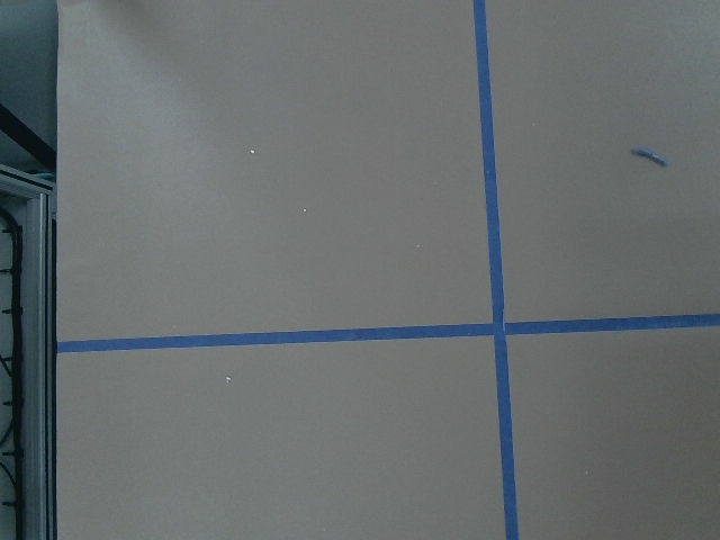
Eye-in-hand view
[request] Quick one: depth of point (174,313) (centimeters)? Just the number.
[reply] 45.3
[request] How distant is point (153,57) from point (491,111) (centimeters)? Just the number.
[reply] 30.1
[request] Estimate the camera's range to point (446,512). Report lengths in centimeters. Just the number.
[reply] 41.7
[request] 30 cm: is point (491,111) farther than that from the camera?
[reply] Yes.
